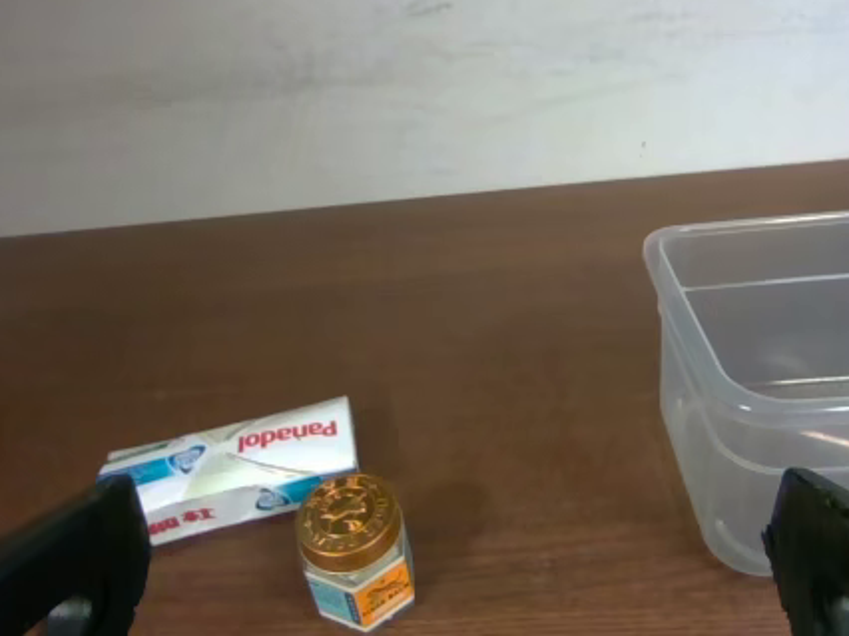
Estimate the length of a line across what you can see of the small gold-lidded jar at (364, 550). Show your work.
Real size ≈ 4.0 cm
Edges: (303, 565), (408, 541)
Apparent size = √((408 - 303)² + (565 - 541)²) = 108 px
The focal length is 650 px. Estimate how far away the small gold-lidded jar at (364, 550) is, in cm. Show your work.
Depth = focal length · real size / apparent size = 650 · 4.0 / 108 = 24.1 cm
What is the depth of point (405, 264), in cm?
52.0
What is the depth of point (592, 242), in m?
0.517
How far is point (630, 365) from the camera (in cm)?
38.2
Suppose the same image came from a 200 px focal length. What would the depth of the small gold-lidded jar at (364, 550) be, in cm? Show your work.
Depth = focal length · real size / apparent size = 200 · 4.0 / 108 = 7.4 cm
